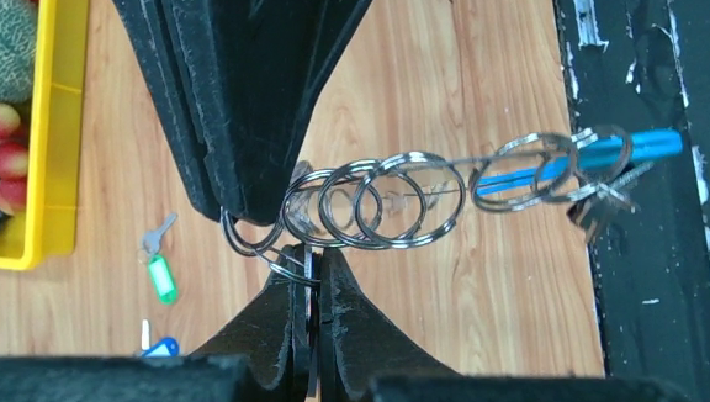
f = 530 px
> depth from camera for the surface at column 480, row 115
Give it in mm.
393 millimetres
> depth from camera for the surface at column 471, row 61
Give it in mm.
397 millimetres
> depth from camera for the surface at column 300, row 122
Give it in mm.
107 millimetres
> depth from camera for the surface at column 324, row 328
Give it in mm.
92 millimetres
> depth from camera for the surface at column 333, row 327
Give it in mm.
90 millimetres
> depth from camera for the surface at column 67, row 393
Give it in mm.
31 millimetres
